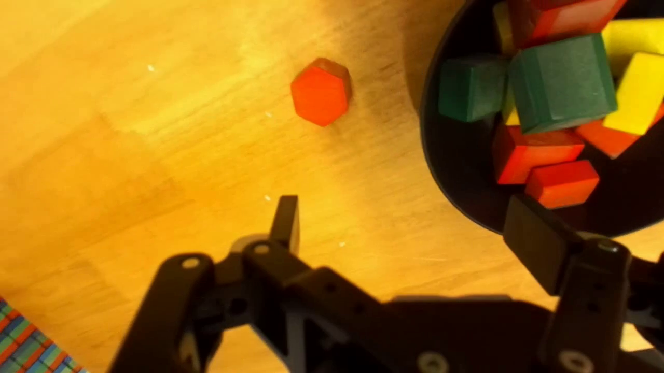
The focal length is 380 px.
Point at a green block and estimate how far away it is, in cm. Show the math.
Pixel: (561, 81)
Endpoints: (552, 43), (572, 126)
Span in pixels = √((572 − 552)² + (126 − 43)²) = 85 px
True span ≈ 4.2 cm
Distance = focal length × true span / span in pixels = 380 × 4.2 / 85 = 18.8 cm
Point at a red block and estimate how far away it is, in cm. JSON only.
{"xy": [524, 152], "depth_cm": 22.4}
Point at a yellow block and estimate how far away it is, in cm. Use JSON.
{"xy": [639, 94], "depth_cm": 18.7}
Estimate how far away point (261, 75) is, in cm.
26.7
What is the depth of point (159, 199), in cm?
32.8
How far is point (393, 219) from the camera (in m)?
0.311
